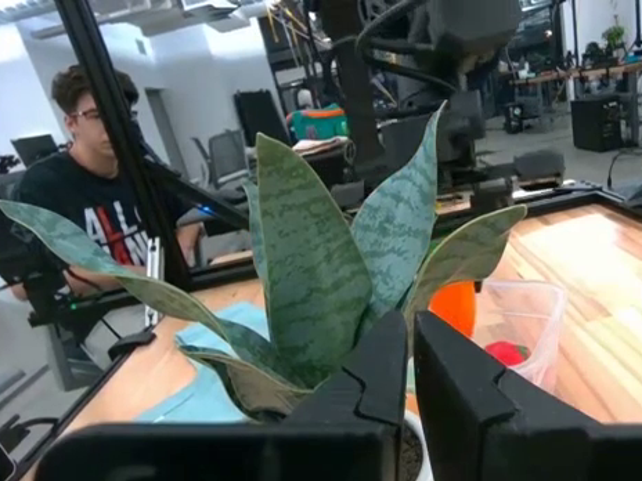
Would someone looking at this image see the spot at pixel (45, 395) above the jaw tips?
No.
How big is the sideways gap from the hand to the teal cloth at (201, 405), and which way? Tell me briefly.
Something like 0.177 m left.
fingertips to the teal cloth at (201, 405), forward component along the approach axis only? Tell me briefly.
0.262 m along the approach axis.
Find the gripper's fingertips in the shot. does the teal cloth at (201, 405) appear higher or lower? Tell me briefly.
The teal cloth at (201, 405) is lower in the shot.
